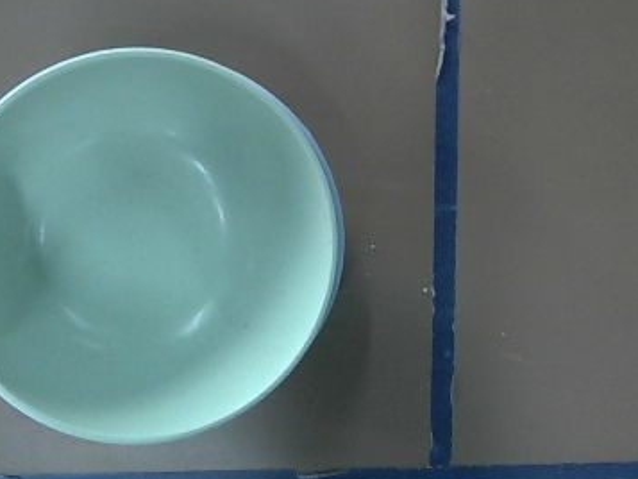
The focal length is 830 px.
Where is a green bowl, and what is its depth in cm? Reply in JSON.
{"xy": [138, 224], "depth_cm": 33.8}
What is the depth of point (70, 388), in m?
0.301
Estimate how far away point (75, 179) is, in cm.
32.6
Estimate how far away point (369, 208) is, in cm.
35.3
